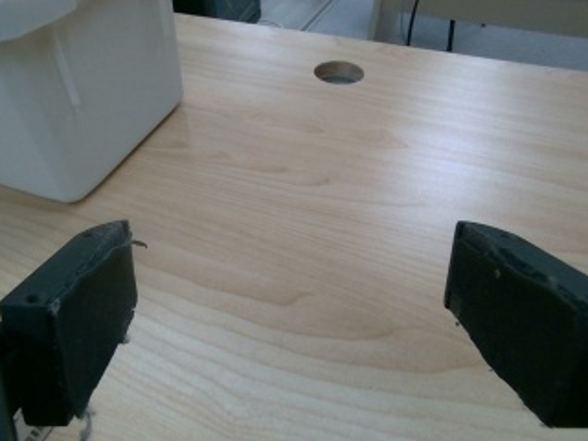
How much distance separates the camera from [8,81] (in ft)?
0.615

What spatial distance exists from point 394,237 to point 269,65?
247 millimetres

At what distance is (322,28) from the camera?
6.644 feet

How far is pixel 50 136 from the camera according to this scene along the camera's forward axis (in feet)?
0.715

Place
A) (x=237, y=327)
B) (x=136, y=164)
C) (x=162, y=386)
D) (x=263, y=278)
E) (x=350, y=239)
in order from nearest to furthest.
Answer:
(x=162, y=386), (x=237, y=327), (x=263, y=278), (x=350, y=239), (x=136, y=164)

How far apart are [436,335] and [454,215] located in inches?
3.59

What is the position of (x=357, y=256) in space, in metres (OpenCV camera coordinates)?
(0.037, 0.021, 0.244)

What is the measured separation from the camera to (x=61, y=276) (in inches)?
2.62

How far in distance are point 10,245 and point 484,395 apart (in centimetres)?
27.7

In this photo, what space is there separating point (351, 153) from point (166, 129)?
15.4 centimetres

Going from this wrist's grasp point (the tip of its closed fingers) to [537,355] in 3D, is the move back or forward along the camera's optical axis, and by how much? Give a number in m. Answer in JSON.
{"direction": "back", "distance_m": 0.041}

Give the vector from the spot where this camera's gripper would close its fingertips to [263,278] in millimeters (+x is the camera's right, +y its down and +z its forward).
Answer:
(-16, 27, 116)

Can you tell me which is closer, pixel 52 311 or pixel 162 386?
pixel 52 311

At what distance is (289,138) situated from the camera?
1.061 feet

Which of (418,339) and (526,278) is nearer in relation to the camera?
(526,278)

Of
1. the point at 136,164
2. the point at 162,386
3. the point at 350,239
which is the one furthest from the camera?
the point at 136,164

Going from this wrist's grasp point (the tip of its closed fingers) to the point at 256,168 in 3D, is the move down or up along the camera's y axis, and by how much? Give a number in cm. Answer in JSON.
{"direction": "up", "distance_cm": 4.5}

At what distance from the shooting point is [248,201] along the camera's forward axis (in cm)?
27.2

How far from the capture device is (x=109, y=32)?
0.763 ft

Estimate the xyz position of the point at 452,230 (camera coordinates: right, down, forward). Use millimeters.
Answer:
(99, 6, 261)

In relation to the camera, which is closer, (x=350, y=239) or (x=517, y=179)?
(x=350, y=239)

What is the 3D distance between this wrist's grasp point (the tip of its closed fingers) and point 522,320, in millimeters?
58

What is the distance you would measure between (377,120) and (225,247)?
18.3 cm

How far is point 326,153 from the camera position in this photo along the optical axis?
0.311m

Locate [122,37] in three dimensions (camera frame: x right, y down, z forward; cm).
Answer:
(-11.0, -11.8, 24.6)

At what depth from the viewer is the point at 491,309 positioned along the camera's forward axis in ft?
0.269

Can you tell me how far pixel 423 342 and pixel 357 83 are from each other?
0.263 m
